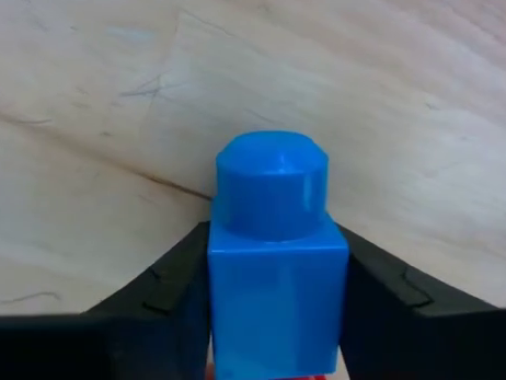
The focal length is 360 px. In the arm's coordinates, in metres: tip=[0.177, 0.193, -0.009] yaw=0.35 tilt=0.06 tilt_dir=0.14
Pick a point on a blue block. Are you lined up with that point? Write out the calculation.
Blue block: pixel (277, 244)
Going straight down, the gripper lands at: (275, 242)
Offset right in the picture ~ -0.003 m
Offset up in the picture ~ 0.014 m
Picture right, in the arm's axes = (cos(yaw), sin(yaw)) = (cos(0.35), sin(0.35)) = (0.939, 0.343)
Picture up, in the arm's axes = (-sin(yaw), cos(yaw)) = (-0.343, 0.939)
Move = offset right * picture right + offset up * picture up = -0.003 * (0.939, 0.343) + 0.014 * (-0.343, 0.939) = (-0.008, 0.012) m
New position = tip + move = (0.177, 0.193) + (-0.008, 0.012) = (0.169, 0.205) m
Length of the move = sqrt((-0.008)**2 + 0.012**2) = 0.014 m
Lined up (within 0.02 m)? 0.014 < 0.02, so yes
